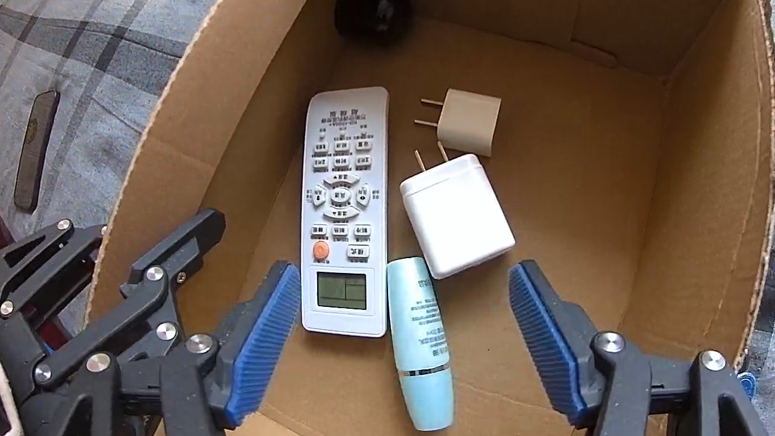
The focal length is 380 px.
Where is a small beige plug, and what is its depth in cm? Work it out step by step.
Location: (469, 122)
Edges: (450, 147), (462, 91)
Apparent size = √((462 - 450)² + (147 - 91)²) = 57 px
Physical size ≈ 3.0 cm
Distance from the camera = focal length · physical size / apparent size = 380 · 3.0 / 57 = 20.0 cm
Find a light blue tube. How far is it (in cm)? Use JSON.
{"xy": [419, 341], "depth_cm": 16.5}
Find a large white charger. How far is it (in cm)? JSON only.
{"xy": [455, 214], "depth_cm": 17.6}
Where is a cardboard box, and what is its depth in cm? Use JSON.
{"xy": [216, 84], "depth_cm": 14.7}
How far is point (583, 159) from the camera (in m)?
0.197
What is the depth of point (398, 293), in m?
0.177
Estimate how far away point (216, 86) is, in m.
0.147
